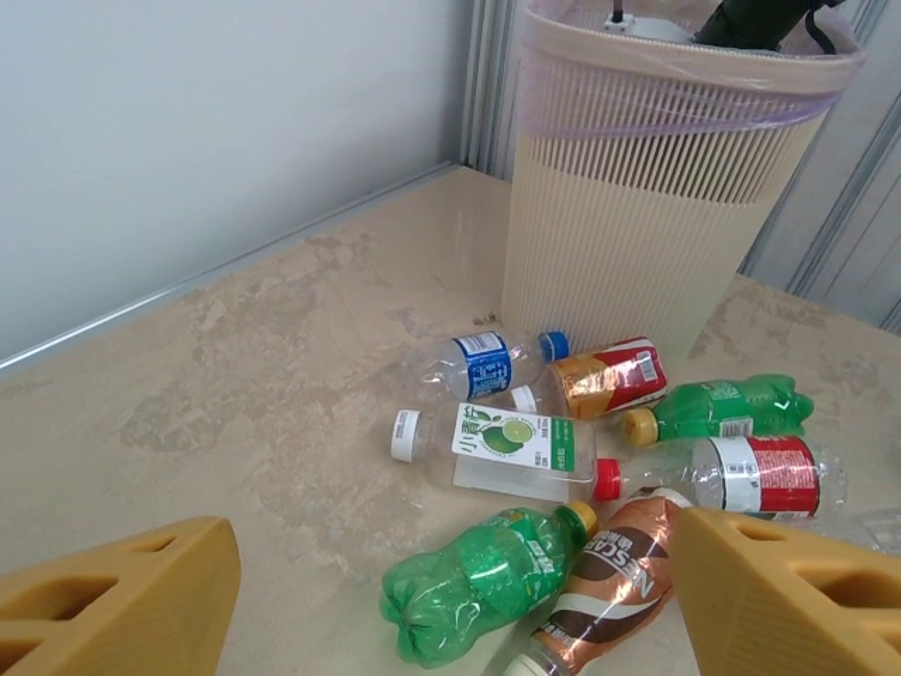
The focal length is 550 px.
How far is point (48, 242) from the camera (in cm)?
56.3
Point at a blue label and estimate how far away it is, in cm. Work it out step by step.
Pixel: (489, 369)
Edges: (479, 334), (492, 393)
Size in the image = √((492 - 479)² + (393 - 334)²) = 60 px
Actual size ≈ 5.4 cm
Distance from the camera = focal length × actual size / size in the image = 550 × 5.4 / 60 = 49.5 cm
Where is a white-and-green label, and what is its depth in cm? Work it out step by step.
Pixel: (527, 440)
Edges: (457, 428), (574, 447)
Size in the image = √((574 - 457)² + (447 - 428)²) = 119 px
Actual size ≈ 9.1 cm
Distance from the camera = focal length × actual size / size in the image = 550 × 9.1 / 119 = 42.1 cm
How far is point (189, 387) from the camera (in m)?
0.50
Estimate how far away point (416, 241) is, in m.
0.72
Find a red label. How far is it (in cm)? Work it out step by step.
Pixel: (790, 479)
Edges: (782, 436), (786, 511)
Size in the image = √((786 - 782)² + (511 - 436)²) = 75 px
Actual size ≈ 5.3 cm
Distance from the camera = focal length × actual size / size in the image = 550 × 5.3 / 75 = 38.9 cm
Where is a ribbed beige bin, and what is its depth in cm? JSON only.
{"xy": [662, 148], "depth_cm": 39.1}
